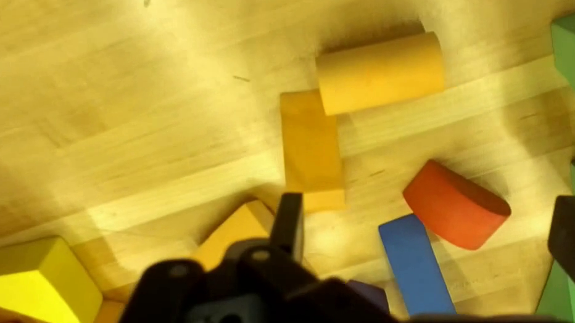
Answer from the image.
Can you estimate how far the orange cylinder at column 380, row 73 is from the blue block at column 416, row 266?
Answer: Roughly 17.3 centimetres.
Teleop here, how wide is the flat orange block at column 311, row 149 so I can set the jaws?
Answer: 3.7 centimetres wide.
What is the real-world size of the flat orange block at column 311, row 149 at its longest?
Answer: Best guess, 8.1 centimetres.
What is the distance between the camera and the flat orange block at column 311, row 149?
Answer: 29.4 centimetres, roughly.
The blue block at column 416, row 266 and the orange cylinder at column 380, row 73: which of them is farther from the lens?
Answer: Probably the blue block.
